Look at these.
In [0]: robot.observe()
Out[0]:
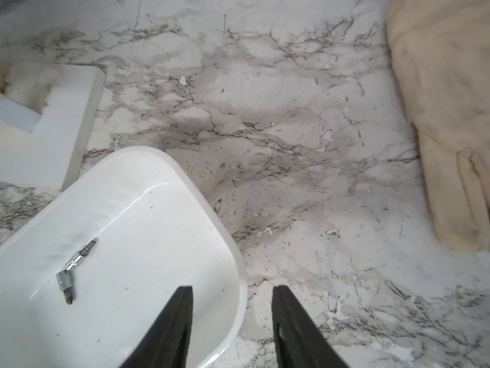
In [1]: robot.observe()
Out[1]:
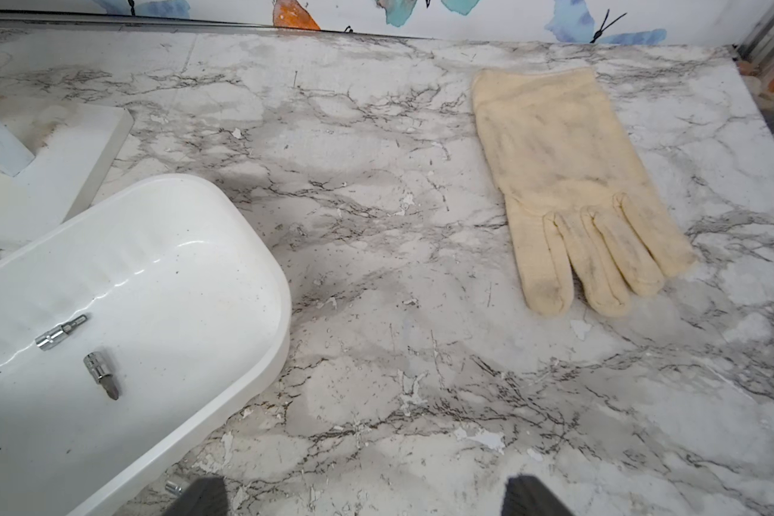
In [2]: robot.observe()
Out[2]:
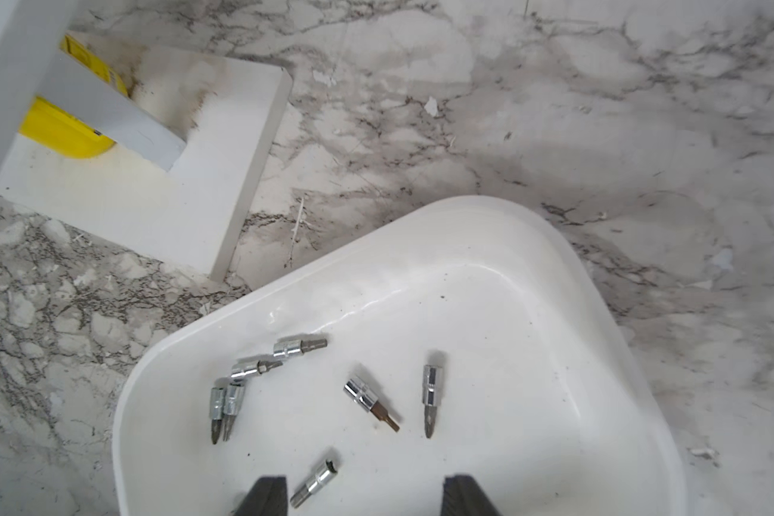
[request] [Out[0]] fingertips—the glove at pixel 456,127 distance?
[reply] About 253 millimetres.
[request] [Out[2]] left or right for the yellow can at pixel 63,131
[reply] Left.
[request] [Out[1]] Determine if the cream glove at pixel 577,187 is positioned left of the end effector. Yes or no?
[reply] No.
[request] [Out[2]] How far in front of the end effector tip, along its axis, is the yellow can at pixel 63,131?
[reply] About 222 millimetres.
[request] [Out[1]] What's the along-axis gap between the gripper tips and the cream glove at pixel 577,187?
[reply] About 273 millimetres.
